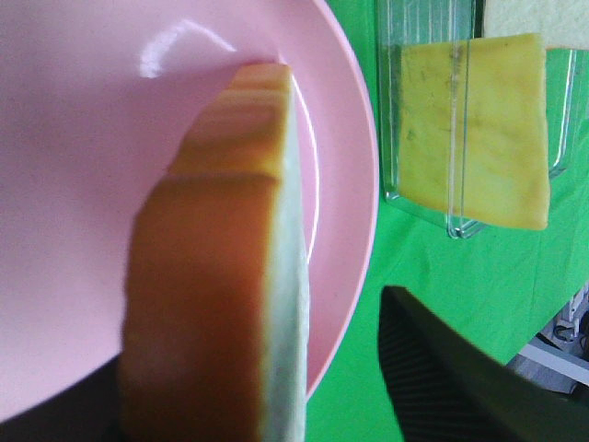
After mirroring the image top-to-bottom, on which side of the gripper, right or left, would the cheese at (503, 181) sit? right
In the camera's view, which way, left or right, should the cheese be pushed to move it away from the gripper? right
